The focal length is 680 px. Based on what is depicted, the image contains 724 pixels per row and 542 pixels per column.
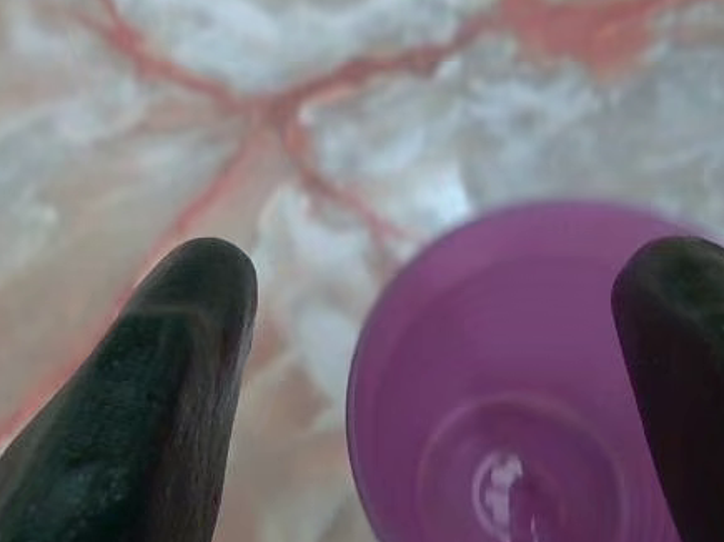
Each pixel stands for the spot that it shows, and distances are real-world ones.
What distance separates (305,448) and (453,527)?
0.045 m

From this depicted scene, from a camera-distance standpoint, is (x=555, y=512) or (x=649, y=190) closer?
(x=555, y=512)

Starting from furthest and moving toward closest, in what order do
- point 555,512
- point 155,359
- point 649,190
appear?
1. point 649,190
2. point 555,512
3. point 155,359

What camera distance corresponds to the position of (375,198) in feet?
0.714

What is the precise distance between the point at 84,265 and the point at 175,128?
0.059 meters

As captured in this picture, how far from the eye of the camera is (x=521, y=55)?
0.799 ft

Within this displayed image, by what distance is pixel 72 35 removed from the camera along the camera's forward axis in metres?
0.269

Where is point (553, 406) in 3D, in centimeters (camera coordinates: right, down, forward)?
(4.4, 3.1, 15.3)

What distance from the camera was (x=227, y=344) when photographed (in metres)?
0.088

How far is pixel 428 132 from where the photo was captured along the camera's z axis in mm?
230

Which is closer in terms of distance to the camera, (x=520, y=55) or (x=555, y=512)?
(x=555, y=512)

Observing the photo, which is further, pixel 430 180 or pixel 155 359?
pixel 430 180

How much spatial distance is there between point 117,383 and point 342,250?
14.5 cm

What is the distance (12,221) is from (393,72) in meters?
0.140

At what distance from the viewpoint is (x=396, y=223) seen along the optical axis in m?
0.212

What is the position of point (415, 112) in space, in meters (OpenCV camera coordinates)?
(0.019, -0.056, 0.234)

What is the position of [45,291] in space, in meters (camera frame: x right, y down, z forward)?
(-0.097, 0.006, 0.212)

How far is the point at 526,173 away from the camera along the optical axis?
21.8 cm

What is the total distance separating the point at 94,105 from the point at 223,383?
0.196 metres

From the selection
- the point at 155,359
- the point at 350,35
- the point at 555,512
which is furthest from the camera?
the point at 350,35

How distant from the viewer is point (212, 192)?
225mm

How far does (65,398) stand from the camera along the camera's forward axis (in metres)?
0.066

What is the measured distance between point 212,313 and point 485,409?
0.093 meters
